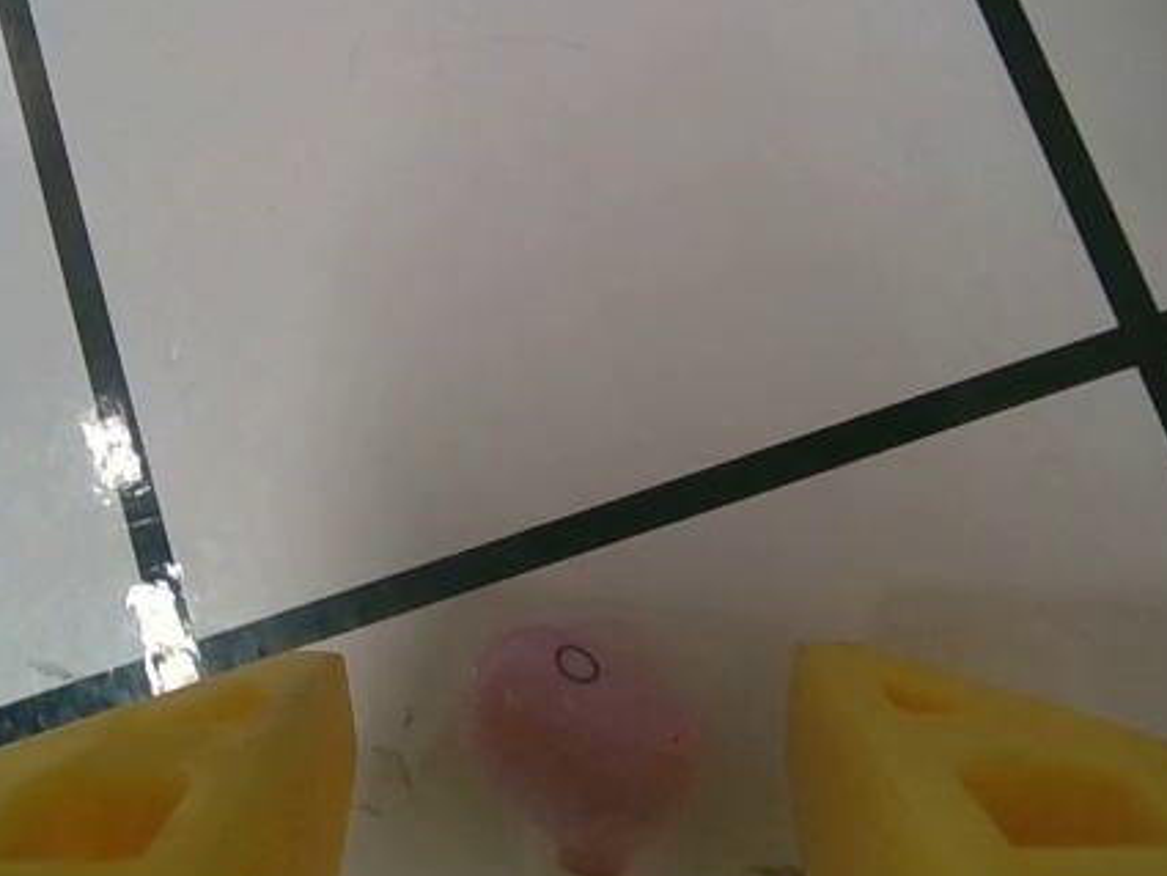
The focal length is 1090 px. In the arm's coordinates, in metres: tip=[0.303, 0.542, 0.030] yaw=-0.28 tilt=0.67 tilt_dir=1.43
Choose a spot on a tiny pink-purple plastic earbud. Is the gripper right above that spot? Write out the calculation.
Tiny pink-purple plastic earbud: pixel (580, 734)
Spot straight below the gripper: (573, 700)
Error right in the image ~ 0.001 m
Error up in the image ~ -0.003 m
Image right, in the arm's axes = (cos(yaw), sin(yaw)) = (cos(-0.28), sin(-0.28)) = (0.961, -0.276)
Image up, in the arm's axes = (-sin(yaw), cos(yaw)) = (0.276, 0.961)
Move = error right * image right + error up * image up = 0.001 * (0.961, -0.276) + (-0.003) * (0.276, 0.961) = (0.000, -0.003) m
New position = tip + move = (0.303, 0.542) + (0.000, -0.003) = (0.303, 0.539) m
Length of the move = sqrt(0.000**2 + (-0.003)**2) = 0.003 m
Lined up (within 0.02 m)? 0.003 < 0.02, so yes
